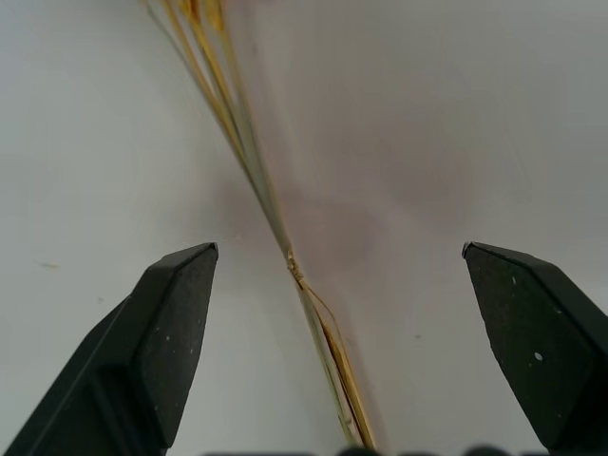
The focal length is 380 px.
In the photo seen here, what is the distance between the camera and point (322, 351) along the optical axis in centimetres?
12.9

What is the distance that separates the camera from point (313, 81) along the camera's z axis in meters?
0.126

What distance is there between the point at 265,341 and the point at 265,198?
1.93 inches

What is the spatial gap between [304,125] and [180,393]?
9.0 cm

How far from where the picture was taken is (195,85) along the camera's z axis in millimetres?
125

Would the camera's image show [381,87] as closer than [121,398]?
No

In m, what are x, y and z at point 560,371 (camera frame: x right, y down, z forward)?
(0.046, 0.025, 0.066)

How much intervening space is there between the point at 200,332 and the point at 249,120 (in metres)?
0.072

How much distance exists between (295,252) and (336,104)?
5.2cm

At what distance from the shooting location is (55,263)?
133mm

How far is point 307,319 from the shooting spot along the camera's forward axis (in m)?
0.128

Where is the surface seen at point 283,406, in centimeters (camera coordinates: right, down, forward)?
(-0.8, 6.2, 13.0)

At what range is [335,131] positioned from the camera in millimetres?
127

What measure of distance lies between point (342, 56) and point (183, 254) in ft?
0.277

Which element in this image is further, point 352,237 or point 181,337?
point 352,237

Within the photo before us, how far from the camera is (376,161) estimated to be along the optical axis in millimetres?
126

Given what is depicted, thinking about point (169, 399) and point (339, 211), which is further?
point (339, 211)

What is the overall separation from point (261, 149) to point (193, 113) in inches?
1.03

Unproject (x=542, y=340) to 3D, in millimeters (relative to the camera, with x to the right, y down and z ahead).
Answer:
(45, 21, 71)

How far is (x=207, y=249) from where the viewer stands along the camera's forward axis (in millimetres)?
99

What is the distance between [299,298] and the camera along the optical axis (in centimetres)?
12.8
